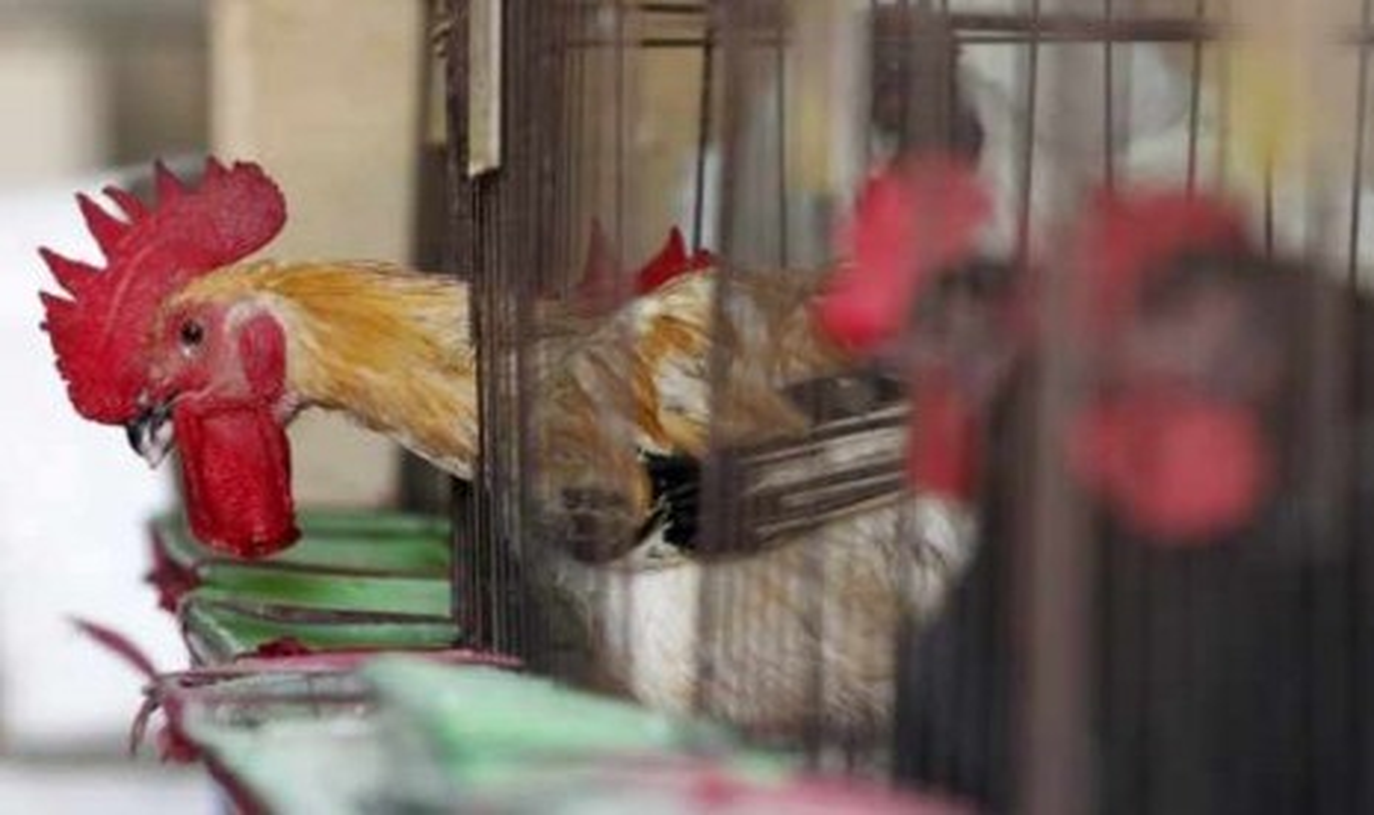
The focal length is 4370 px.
- So how far away from us is the point at <329, 358> in this picture?
(A) 5.4 feet
(B) 10.1 feet
- (A) 5.4 feet
- What's the range from the camera to the point at <1133, 231>?
(A) 1.7 feet
(B) 3.4 feet
- (B) 3.4 feet
- If I'm looking through this camera, how far away is the point at <1277, 497>?
(A) 3.4 feet
(B) 5.2 feet
- (A) 3.4 feet
- Next, the distance between the rooster at <418, 394> and the point at <533, 335>.
(A) 0.2 feet
(B) 0.4 feet
- (B) 0.4 feet
- What is the depth value of the rooster at <418, 394>?
(A) 3.5 feet
(B) 5.3 feet
- (B) 5.3 feet
